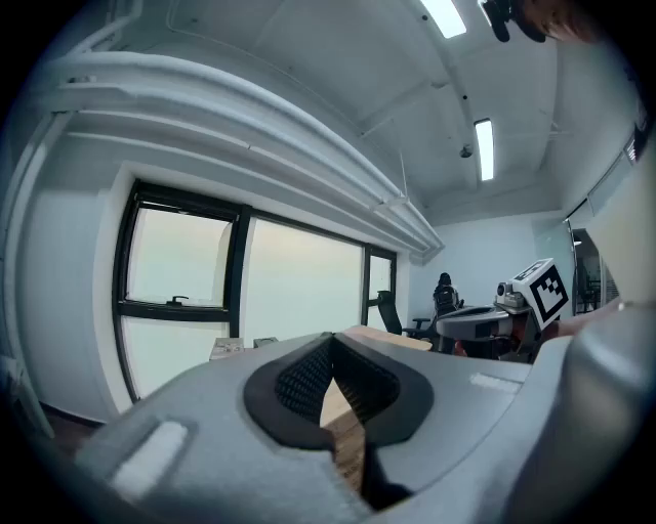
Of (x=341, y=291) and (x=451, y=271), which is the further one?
(x=451, y=271)

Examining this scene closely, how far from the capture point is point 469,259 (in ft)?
8.344

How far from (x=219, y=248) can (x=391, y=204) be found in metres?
1.522

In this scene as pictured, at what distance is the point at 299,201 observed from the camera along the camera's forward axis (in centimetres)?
119.4

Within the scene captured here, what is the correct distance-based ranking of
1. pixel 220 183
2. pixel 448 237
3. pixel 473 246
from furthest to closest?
pixel 448 237 → pixel 473 246 → pixel 220 183

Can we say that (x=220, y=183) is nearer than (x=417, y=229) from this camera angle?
Yes

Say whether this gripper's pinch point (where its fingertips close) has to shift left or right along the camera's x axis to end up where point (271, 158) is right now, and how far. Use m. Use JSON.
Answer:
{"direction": "left", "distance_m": 0.406}

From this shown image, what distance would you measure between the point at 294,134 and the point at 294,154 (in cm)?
13.2

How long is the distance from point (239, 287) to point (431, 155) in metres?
3.193

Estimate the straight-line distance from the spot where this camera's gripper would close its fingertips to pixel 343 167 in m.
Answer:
1.097

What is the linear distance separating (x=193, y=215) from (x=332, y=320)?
1.737 m

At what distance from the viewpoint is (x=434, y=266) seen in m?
3.071

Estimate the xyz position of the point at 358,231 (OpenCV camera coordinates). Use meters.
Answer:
(0.318, -0.309, 1.684)

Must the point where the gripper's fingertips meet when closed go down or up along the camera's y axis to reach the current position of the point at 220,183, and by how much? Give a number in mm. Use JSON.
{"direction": "up", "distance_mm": 534}

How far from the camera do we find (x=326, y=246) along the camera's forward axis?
5.903 ft

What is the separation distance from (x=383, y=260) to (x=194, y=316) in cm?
263.4

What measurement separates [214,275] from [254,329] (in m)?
0.567

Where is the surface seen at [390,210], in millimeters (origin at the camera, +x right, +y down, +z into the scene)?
(642, -525, 1543)

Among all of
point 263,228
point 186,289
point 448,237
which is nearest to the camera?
point 186,289

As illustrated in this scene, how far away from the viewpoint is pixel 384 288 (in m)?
2.608

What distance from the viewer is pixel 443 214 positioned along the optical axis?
9.948 feet

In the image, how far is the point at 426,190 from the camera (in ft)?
9.891

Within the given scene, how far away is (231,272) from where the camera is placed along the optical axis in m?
1.048

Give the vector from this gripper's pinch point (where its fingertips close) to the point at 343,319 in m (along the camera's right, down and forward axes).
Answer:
(0.177, 0.731, 1.814)

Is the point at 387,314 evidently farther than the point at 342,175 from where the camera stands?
Yes

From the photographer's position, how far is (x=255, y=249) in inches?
50.04

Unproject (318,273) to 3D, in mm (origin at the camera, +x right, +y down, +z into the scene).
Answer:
(-125, 158, 1698)
